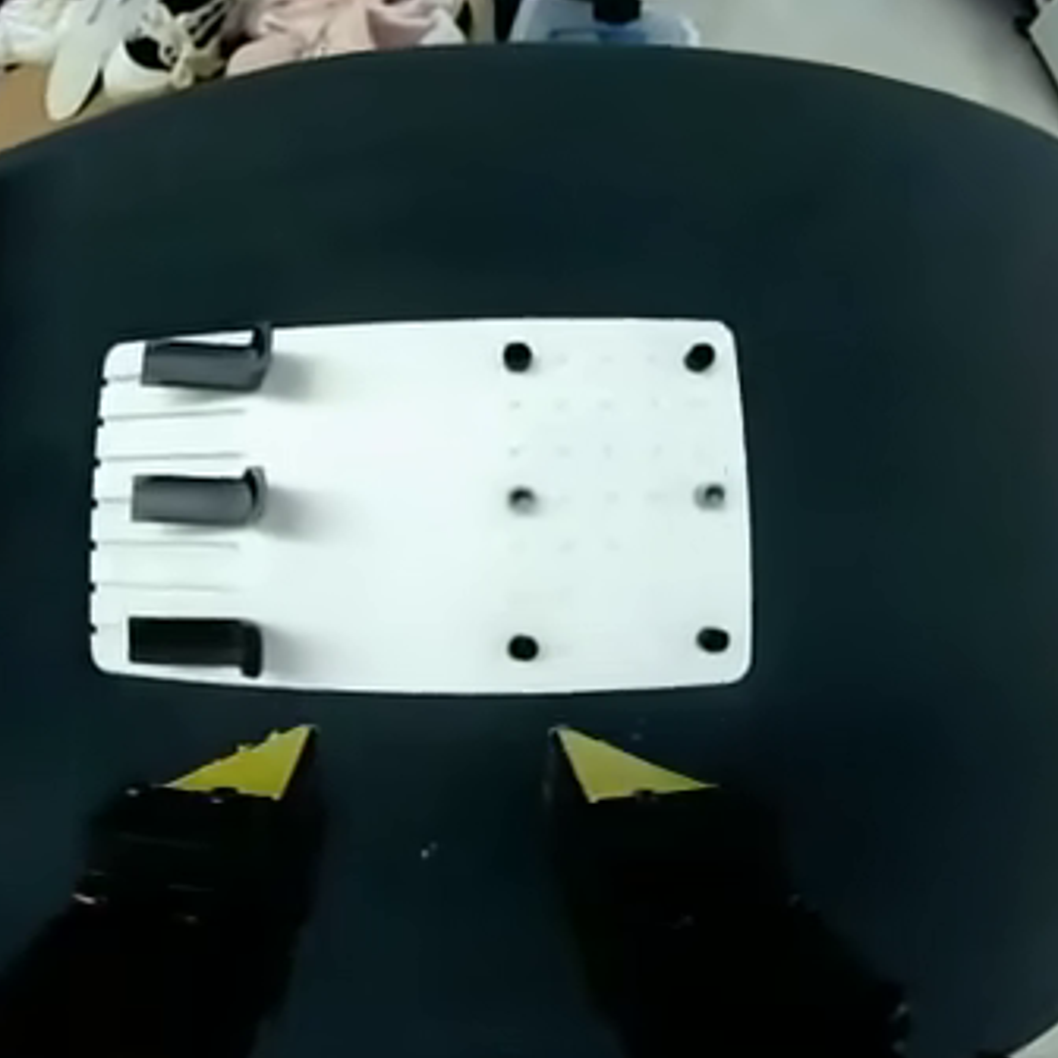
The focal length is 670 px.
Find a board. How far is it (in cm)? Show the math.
Location: (486, 502)
Edges: (420, 322), (420, 691)
Span in pixels = 691 - 322 = 369 px
Real span: about 15.8 cm
Depth = focal length * real span / span in pixels = 670 * 15.8 / 369 = 28.7 cm
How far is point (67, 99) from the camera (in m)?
0.62
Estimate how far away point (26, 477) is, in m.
0.30
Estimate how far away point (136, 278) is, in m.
0.31
